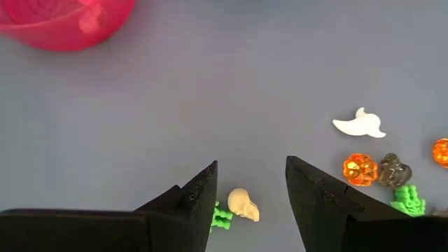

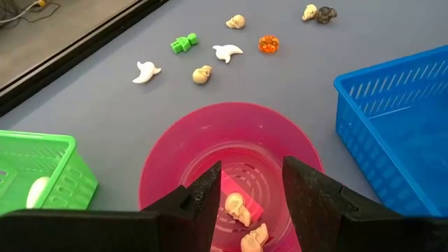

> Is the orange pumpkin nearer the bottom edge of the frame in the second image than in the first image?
No.
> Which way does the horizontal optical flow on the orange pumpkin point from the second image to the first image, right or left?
Right.
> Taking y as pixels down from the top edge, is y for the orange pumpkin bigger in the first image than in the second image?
Yes.
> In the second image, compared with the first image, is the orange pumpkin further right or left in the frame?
Left.
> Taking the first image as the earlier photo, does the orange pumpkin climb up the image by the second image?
Yes.
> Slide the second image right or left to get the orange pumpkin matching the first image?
Right.
